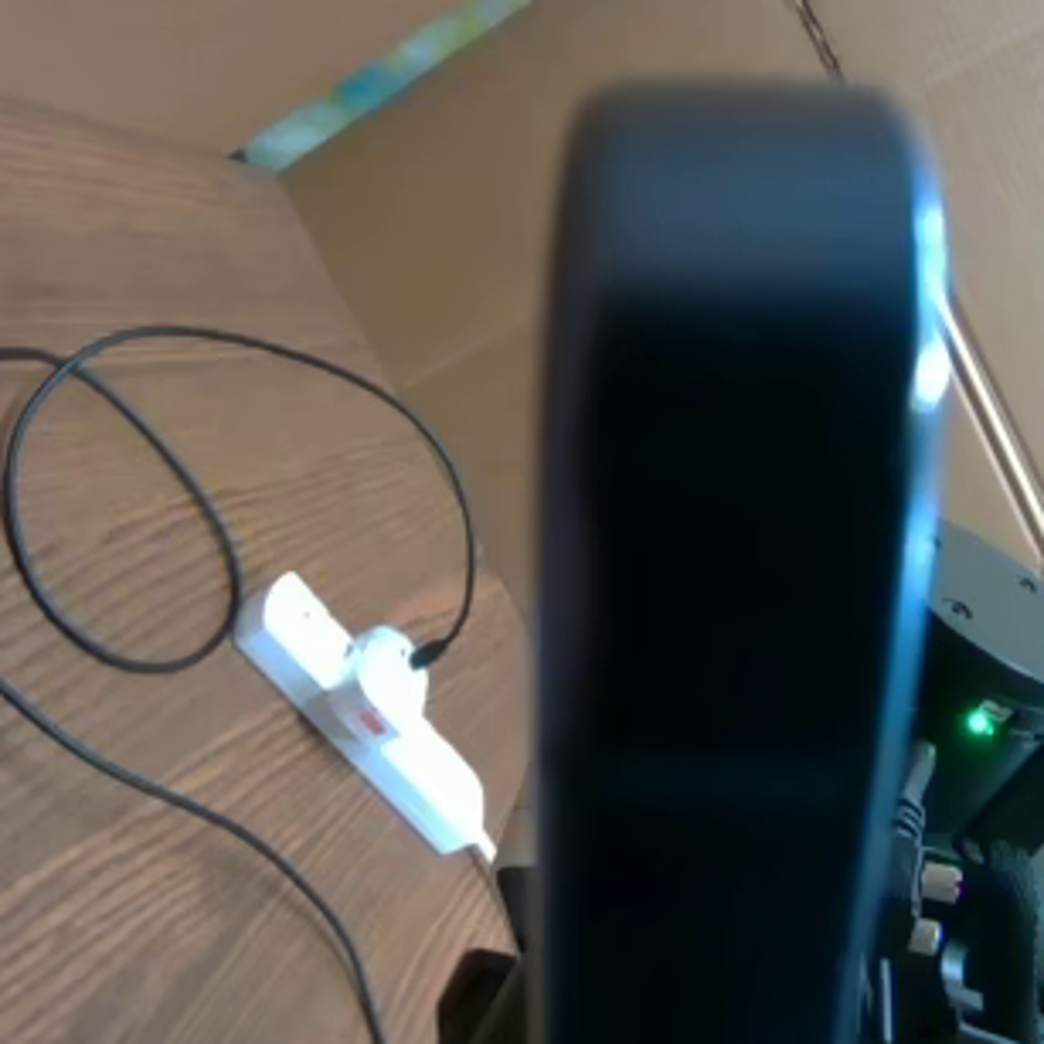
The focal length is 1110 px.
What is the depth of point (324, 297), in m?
0.922
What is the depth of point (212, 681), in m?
0.576
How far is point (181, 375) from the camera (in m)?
0.678
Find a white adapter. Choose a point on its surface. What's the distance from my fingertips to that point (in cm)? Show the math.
Where the fingertips would meet: pixel (591, 1006), depth ≈ 9.5 cm
White adapter: pixel (345, 678), depth ≈ 62.0 cm
Forward = object depth - fingertip depth = 62.0 - 9.5 = 52.5 cm
Right of the fingertips ≈ -14.3 cm
Down from the fingertips ≈ 0.2 cm
Distance = sqrt(forward^2 + right^2 + down^2) = sqrt(52.5^2 + (-14.3)^2 + 0.2^2) = 54.4 cm
